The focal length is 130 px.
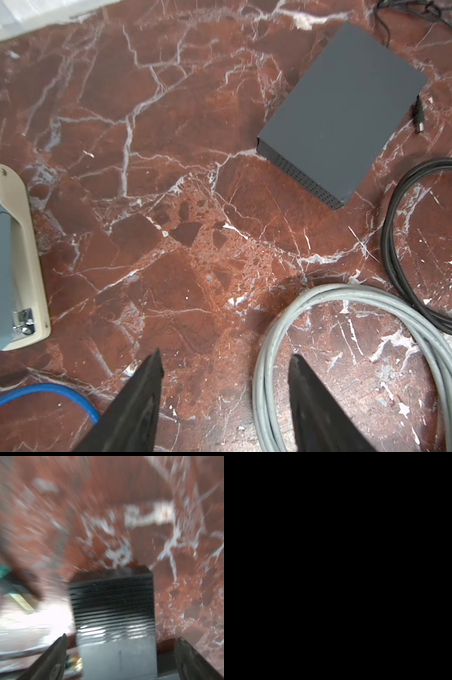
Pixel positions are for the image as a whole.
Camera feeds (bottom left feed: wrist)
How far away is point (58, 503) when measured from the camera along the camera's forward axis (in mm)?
112

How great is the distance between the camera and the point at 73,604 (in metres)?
0.11

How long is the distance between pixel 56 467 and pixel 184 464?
11.1 cm

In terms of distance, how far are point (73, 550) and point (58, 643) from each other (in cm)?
6.9

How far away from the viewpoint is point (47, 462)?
0.10 m

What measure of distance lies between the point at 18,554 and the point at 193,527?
16.6 centimetres

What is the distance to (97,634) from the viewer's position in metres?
0.12

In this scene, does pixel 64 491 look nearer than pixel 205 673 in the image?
No

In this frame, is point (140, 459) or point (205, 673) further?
point (140, 459)

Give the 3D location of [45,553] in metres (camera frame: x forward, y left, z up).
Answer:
(0.120, 0.057, 0.012)

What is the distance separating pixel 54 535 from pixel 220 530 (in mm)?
169

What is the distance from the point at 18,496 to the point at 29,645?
127 mm

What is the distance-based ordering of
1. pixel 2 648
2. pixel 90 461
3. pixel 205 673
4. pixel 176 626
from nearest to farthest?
pixel 205 673 → pixel 90 461 → pixel 2 648 → pixel 176 626

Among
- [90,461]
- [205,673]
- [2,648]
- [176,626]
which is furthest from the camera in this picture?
[176,626]

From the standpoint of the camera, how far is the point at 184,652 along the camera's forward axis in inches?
2.99

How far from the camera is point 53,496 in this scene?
110 millimetres

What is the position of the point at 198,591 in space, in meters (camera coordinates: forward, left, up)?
(0.154, -0.103, -0.026)

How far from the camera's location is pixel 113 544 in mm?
126

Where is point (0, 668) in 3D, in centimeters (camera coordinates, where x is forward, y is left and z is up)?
(13.9, 10.9, -9.2)

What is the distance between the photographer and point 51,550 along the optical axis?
0.394 ft

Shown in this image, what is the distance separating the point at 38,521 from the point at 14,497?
0.072 feet

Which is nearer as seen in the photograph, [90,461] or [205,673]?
[205,673]

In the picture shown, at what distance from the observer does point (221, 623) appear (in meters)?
0.17
